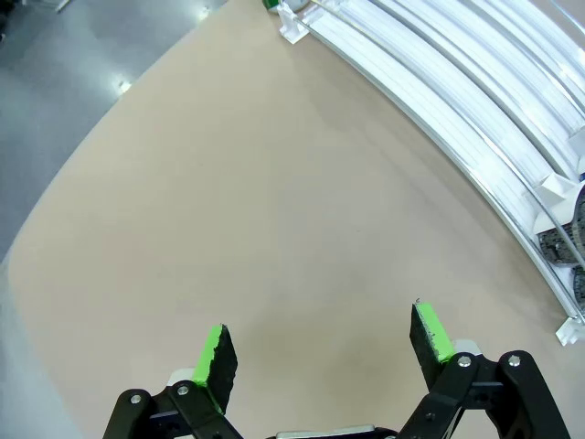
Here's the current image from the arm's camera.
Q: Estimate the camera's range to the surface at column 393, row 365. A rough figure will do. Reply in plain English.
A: Around 9 inches.
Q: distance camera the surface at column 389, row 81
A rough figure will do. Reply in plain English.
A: Estimated at 10 inches.
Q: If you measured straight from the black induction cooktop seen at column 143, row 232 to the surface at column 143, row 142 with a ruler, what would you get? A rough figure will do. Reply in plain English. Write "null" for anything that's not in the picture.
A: null
